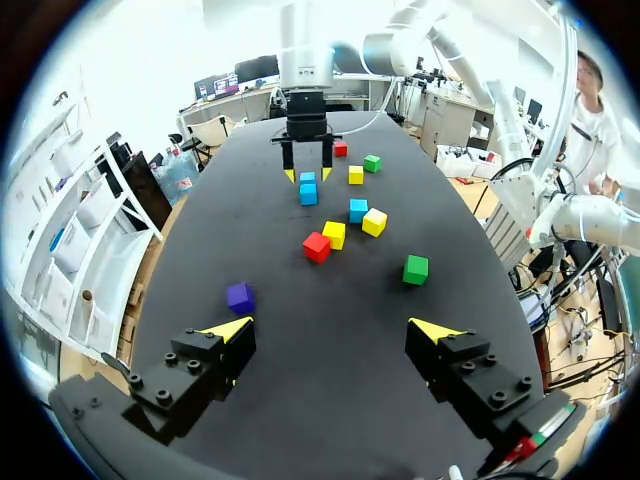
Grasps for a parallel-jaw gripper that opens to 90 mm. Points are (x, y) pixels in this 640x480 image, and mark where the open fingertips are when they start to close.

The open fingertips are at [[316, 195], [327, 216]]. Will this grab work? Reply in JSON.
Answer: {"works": false, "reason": "finger_hits_object"}

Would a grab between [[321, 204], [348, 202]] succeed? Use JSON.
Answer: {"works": false, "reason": "misses"}

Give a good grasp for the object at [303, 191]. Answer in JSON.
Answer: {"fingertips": [[296, 198], [322, 197]]}

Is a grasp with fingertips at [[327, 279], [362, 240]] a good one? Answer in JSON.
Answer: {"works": false, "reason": "misses"}

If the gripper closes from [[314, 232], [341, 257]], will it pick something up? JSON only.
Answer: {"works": true}

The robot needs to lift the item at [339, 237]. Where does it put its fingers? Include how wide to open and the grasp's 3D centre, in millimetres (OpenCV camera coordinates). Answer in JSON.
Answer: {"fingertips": [[302, 257], [349, 234]], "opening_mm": 85, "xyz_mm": [-4, 1, 332]}

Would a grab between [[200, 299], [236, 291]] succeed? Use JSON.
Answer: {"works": false, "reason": "finger_hits_object"}

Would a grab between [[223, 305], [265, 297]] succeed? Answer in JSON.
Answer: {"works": true}

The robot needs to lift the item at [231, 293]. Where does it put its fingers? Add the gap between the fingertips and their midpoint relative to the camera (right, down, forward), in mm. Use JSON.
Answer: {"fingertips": [[227, 306], [260, 296]], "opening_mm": 53, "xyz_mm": [-122, 81, 274]}

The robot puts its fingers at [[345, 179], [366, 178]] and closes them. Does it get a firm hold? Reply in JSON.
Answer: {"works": true}

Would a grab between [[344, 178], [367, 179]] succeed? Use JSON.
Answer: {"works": true}

